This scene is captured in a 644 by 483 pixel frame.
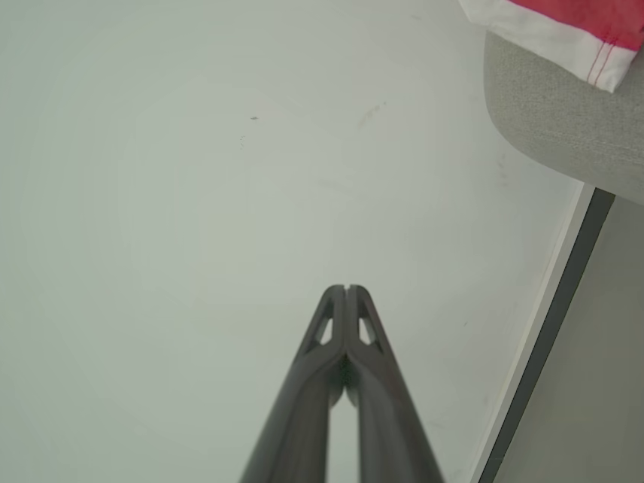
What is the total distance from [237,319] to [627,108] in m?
0.625

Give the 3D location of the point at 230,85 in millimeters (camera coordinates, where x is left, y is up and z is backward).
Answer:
(128, 216, -537)

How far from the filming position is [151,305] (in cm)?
66.7

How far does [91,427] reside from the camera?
776mm

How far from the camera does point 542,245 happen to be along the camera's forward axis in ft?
2.029

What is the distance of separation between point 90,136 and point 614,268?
854 mm

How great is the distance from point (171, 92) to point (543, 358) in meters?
0.823

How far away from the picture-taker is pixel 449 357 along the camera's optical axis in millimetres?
708

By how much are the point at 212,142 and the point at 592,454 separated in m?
0.817

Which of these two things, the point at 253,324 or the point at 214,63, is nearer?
the point at 214,63

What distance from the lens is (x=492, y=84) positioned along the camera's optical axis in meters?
0.368

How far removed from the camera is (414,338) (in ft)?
2.264

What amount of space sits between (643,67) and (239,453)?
92.6cm

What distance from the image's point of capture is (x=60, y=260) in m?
0.634

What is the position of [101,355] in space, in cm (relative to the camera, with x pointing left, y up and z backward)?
(42.5, -21.9, -70.7)

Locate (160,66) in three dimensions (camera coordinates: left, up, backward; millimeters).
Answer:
(220, 237, -529)

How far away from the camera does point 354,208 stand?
1.959 feet

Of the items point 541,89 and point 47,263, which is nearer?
point 541,89

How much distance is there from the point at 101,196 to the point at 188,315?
241 mm

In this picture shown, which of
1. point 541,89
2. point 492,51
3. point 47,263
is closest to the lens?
point 541,89

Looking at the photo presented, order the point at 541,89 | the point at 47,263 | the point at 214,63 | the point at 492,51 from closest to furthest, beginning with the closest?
the point at 541,89 → the point at 492,51 → the point at 214,63 → the point at 47,263

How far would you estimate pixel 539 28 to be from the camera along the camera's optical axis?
0.638ft

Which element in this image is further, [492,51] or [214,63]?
[214,63]
